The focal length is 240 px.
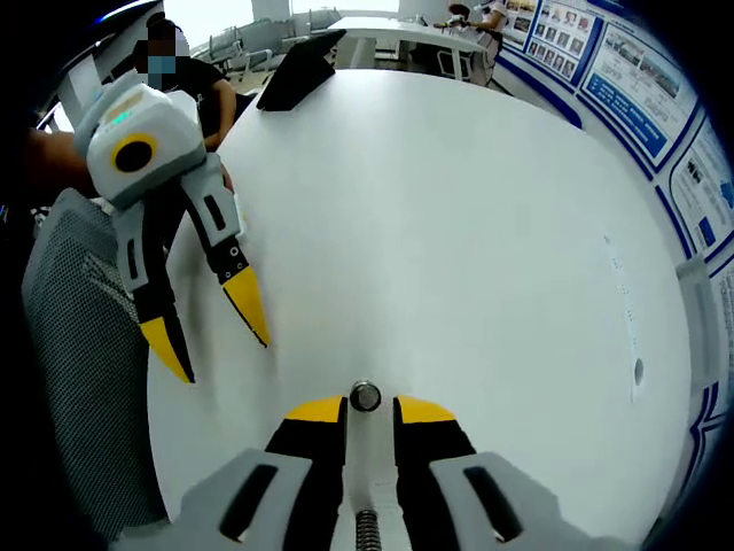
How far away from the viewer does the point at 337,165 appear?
0.247 metres

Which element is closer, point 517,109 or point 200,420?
point 200,420

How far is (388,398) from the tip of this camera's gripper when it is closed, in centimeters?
4.1

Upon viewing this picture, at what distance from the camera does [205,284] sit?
0.186 meters

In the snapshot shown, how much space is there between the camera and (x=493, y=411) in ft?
0.513

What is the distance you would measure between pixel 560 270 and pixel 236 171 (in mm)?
400

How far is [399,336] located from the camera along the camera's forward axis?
0.178 meters

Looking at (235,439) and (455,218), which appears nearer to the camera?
(235,439)

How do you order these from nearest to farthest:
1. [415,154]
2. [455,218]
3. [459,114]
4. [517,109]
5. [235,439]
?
[235,439] → [455,218] → [415,154] → [459,114] → [517,109]

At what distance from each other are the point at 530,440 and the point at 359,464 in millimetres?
148

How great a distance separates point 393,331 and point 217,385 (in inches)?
5.89

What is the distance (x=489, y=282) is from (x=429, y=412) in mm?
151

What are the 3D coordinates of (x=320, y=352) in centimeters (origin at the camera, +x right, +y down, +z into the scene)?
(-3.7, 5.1, 17.0)

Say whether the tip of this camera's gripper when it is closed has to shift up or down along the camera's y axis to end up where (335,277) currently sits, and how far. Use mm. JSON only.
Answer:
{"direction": "up", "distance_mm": 67}

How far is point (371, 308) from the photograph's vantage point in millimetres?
186

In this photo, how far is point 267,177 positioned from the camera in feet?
0.783

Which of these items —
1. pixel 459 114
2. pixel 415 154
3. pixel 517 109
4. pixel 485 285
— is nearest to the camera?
pixel 485 285

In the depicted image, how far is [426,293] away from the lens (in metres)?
0.193

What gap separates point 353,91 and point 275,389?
47.0 centimetres

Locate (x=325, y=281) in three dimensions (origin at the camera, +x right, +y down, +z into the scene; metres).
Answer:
(-0.037, -0.001, 0.192)

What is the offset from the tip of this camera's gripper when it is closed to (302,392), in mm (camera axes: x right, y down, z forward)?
(-54, 17, 33)

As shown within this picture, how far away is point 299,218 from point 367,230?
0.214ft

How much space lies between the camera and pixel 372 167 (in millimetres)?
249

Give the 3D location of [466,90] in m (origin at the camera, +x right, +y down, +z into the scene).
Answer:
(0.218, -0.445, 0.395)

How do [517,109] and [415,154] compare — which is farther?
[517,109]

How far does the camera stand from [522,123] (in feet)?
1.162

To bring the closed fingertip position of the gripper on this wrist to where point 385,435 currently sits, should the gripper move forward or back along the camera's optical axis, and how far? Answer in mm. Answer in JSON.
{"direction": "forward", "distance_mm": 23}
